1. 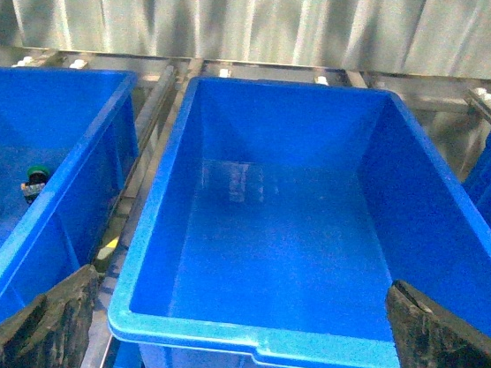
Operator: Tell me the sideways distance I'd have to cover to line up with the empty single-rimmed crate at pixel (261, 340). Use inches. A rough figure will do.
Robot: Roughly 1 in to the right.
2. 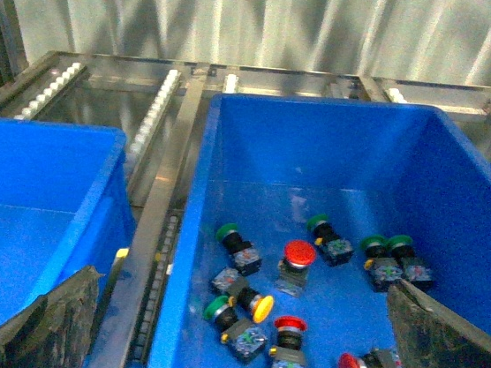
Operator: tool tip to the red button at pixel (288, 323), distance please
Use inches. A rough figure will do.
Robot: It's 13 in.
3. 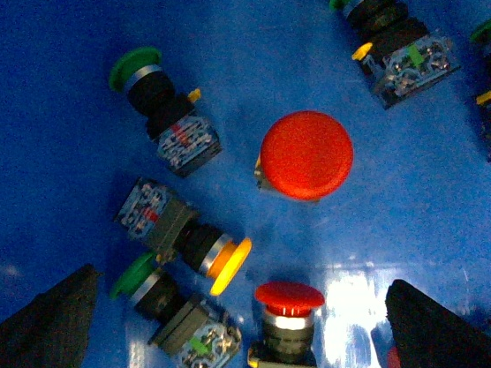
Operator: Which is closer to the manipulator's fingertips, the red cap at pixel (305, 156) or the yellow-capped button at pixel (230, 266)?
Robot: The closer one is the red cap.
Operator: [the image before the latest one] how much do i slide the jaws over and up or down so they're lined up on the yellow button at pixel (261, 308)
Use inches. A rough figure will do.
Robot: About 2 in to the right and 9 in down.
